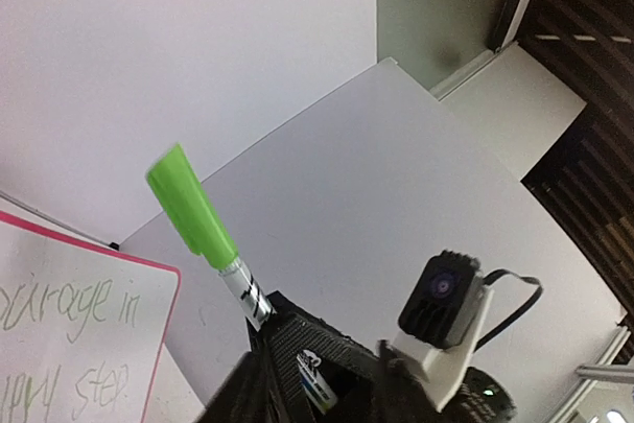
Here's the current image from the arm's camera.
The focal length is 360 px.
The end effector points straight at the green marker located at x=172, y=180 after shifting 4.5 centimetres left and 4.6 centimetres up.
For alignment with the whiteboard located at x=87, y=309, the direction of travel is left.
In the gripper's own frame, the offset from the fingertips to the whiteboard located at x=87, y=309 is 21.1 centimetres left, 12.2 centimetres down and 11.7 centimetres forward.
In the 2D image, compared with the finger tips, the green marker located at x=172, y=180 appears higher.
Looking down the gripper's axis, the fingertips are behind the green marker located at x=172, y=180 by 2.7 centimetres.
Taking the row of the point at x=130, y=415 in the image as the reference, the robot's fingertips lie above it.
